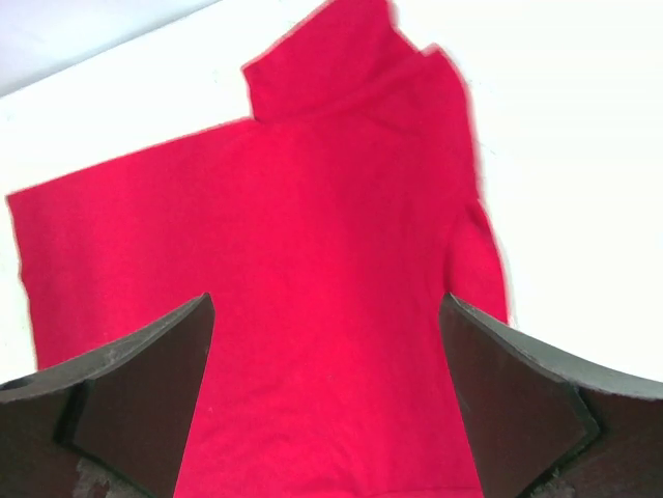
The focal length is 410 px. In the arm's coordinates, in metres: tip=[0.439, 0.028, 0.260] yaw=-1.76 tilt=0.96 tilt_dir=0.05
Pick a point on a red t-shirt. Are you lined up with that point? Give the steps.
Red t-shirt: at (325, 217)
Where the gripper would land if lowered vertically: (408, 286)
Offset right in the image ~ -0.081 m
Offset up in the image ~ 0.069 m
Image right, in the arm's axes = (cos(yaw), sin(yaw)) = (cos(-1.76), sin(-1.76)) = (-0.188, -0.982)
Image up, in the arm's axes = (-sin(yaw), cos(yaw)) = (0.982, -0.188)
Move = offset right * image right + offset up * image up = -0.081 * (-0.188, -0.982) + 0.069 * (0.982, -0.188) = (0.083, 0.067) m
Goal = tip + move = (0.439, 0.028) + (0.083, 0.067) = (0.522, 0.095) m
Length of the move = sqrt(0.083**2 + 0.067**2) = 0.107 m
Lined up (within 0.02 m)? 0.107 >= 0.02, so no
